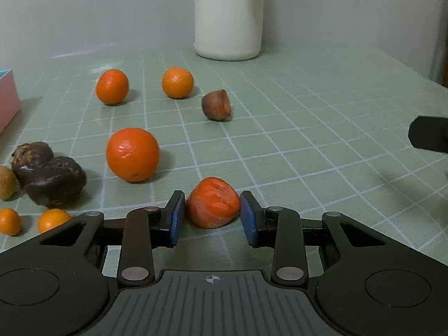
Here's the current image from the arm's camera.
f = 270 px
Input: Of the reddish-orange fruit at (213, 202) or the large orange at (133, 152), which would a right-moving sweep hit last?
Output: the reddish-orange fruit
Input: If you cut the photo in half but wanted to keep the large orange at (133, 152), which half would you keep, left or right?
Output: left
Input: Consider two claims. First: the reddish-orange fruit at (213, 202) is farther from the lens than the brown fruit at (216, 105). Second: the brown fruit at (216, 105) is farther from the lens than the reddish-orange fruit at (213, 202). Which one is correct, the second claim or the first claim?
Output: the second claim
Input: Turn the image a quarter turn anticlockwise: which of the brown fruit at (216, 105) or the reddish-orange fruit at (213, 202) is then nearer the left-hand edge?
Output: the brown fruit
